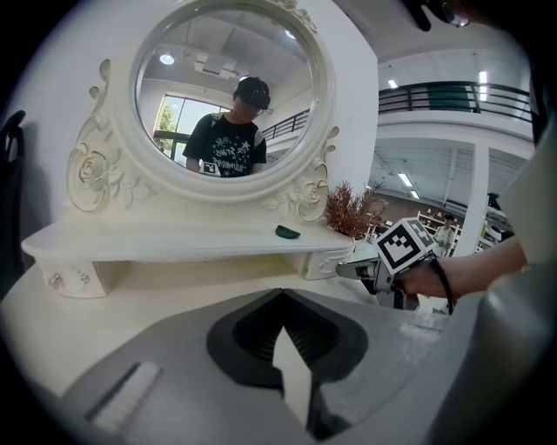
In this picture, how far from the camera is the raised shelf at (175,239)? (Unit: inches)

6.5 inches.

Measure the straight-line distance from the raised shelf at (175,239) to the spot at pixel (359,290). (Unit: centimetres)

39.3 centimetres.

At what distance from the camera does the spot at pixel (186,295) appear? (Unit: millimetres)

169 millimetres.

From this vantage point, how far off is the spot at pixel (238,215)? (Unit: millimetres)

282 millimetres.

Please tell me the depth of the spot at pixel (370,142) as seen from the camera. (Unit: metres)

0.505 metres.

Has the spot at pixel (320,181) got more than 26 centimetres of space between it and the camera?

Yes.

